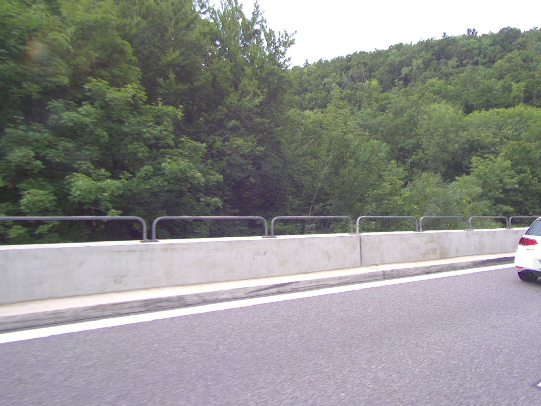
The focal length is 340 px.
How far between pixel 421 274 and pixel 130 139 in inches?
297

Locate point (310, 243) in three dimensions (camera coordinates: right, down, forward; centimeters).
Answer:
(84, 82, 708)

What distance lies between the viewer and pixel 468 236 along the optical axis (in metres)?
10.2

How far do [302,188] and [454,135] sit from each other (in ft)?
146

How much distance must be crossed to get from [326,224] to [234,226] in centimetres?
471

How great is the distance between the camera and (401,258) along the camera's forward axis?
8.57 m

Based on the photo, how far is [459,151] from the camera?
51602 mm

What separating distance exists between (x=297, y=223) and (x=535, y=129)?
56.0 m

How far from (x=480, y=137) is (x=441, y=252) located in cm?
5356

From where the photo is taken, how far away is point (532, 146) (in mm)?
52543

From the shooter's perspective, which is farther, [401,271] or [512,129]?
[512,129]

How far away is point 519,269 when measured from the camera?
584cm

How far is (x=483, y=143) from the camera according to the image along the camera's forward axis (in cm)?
5393

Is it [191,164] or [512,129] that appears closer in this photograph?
[191,164]

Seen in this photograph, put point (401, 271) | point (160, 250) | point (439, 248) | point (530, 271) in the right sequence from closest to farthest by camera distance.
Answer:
point (160, 250), point (530, 271), point (401, 271), point (439, 248)

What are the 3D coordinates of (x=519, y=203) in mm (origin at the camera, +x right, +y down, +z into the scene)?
(31909, 82, 44145)

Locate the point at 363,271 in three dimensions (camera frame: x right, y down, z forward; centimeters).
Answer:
(194, 137, 704)

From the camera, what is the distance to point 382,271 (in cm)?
733

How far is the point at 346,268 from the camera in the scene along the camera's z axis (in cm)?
725

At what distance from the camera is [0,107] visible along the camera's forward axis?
7164mm

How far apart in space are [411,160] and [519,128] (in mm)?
16786

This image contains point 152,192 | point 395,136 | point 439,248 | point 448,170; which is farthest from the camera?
point 395,136
